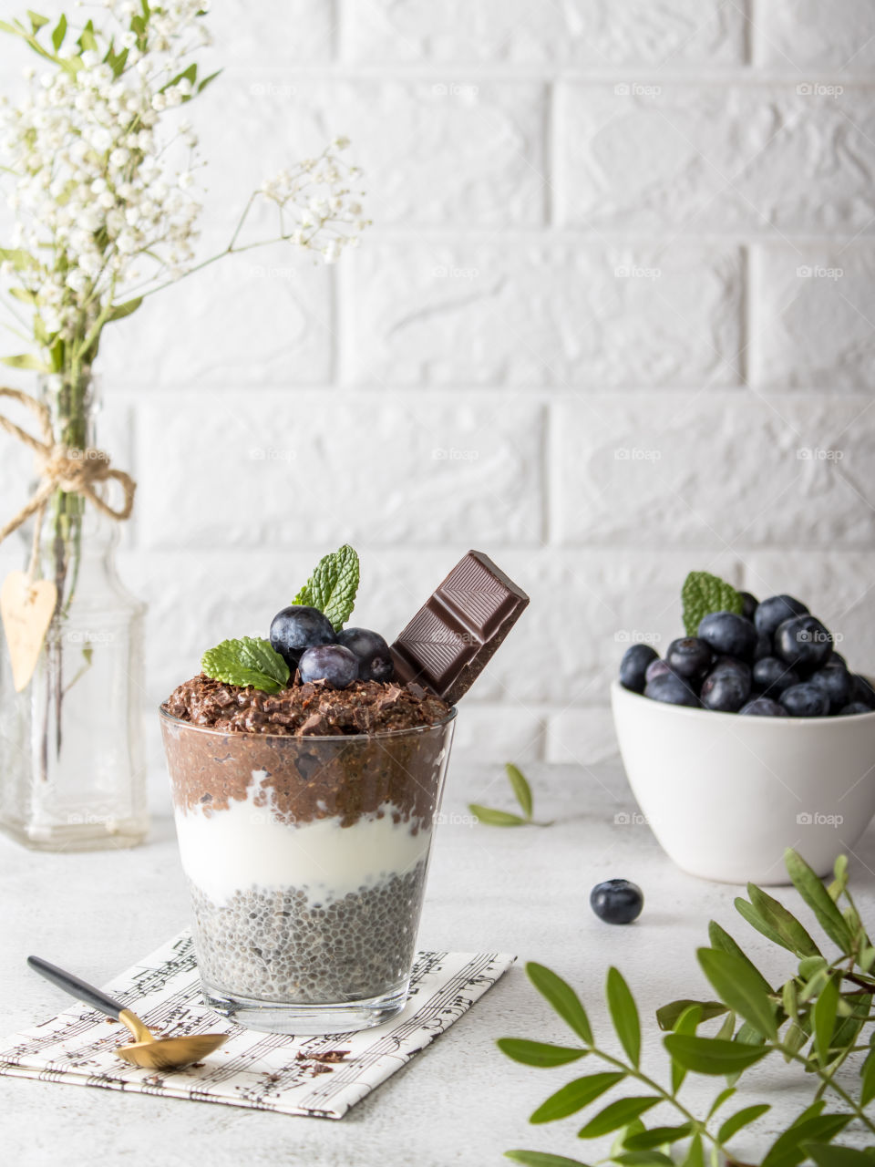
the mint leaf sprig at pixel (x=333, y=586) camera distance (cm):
59.2
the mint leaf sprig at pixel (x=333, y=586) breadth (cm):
1.5
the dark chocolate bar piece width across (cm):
2.6
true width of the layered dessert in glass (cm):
9.5
